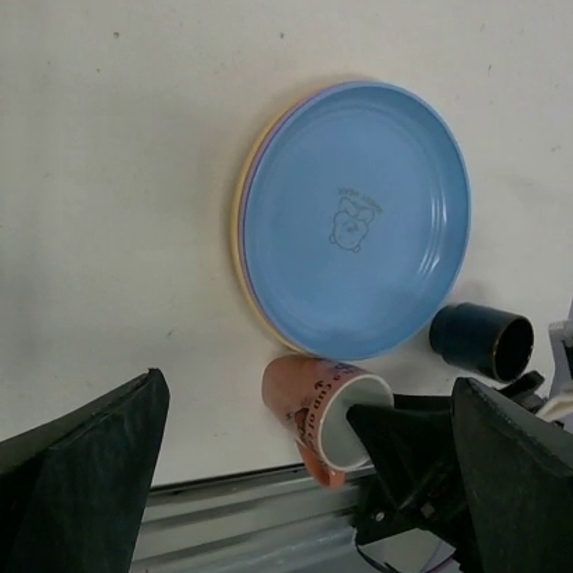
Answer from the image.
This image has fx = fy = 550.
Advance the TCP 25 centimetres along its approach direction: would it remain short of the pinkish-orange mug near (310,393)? no
